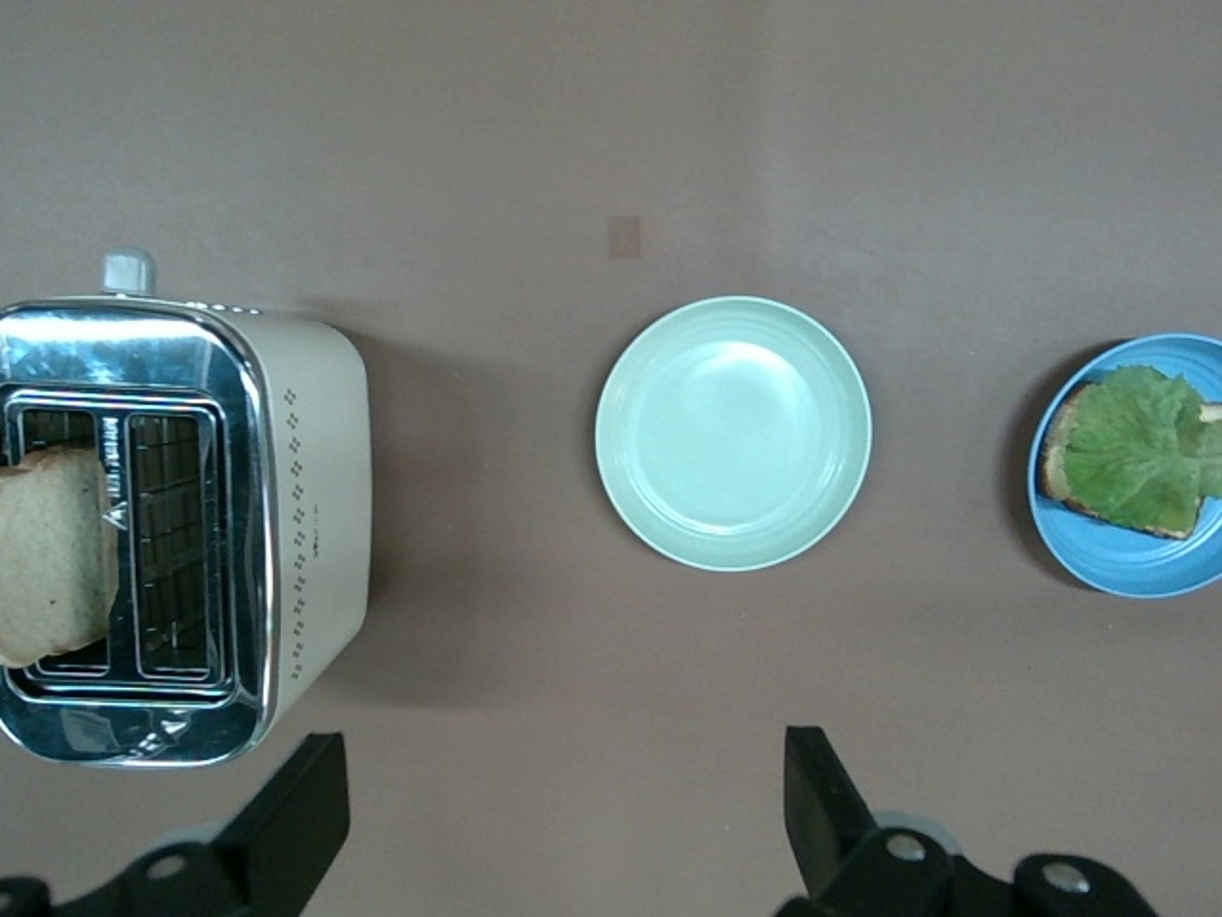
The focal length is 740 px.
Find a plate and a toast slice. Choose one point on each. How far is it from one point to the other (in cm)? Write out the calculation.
Plate: at (732, 428), depth ≈ 54.7 cm
Toast slice: at (58, 539), depth ≈ 36.8 cm
Offset across the image ≈ 37.2 cm
Depth offset = 54.7 − 36.8 = 17.9 cm
Straight-line distance = √(offset across the image² + depth offset²) = √(37.2² + 17.9²) = 41.3 cm
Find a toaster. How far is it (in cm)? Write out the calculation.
Location: (222, 415)
Edge pixels: (185, 302), (185, 765)
Apparent size = 765 − 302 = 463 px
Physical size ≈ 24.5 cm
Depth = focal length × physical size ÷ apparent size = 740 × 24.5 ÷ 463 = 39.2 cm
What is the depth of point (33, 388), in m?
0.363
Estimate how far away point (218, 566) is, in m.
0.380
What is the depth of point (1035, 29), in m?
0.519
